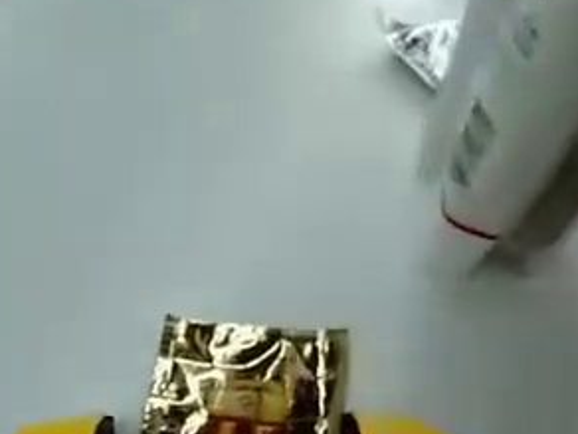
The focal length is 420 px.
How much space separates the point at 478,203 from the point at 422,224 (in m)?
0.05

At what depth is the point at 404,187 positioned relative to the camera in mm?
184

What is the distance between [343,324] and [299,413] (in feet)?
0.12

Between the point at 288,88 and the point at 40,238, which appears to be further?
the point at 288,88

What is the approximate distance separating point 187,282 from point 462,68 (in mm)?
127

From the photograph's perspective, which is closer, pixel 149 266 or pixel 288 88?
pixel 149 266

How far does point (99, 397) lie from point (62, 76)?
196 millimetres

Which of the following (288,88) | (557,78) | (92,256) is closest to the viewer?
(557,78)

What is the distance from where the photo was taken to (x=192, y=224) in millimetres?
162

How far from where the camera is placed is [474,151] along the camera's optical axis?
116 mm

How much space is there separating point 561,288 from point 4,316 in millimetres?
234

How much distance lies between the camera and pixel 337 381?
0.418ft

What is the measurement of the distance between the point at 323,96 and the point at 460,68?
0.09 m

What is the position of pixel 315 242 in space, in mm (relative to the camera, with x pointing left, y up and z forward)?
(-10, -10, 162)

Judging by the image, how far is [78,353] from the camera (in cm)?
12.5

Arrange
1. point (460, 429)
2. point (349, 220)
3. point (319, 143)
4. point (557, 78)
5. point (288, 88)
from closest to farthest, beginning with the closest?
point (557, 78), point (460, 429), point (349, 220), point (319, 143), point (288, 88)

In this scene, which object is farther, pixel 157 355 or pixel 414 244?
pixel 414 244

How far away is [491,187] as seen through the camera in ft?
0.38

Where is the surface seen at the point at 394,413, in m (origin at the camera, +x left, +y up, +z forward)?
(-0.037, -0.062, 0.123)

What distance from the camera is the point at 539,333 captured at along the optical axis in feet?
0.48

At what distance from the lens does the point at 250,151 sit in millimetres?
189

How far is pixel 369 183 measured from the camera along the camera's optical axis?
0.602ft

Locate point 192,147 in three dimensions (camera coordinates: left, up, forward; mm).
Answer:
(43, 32, 188)
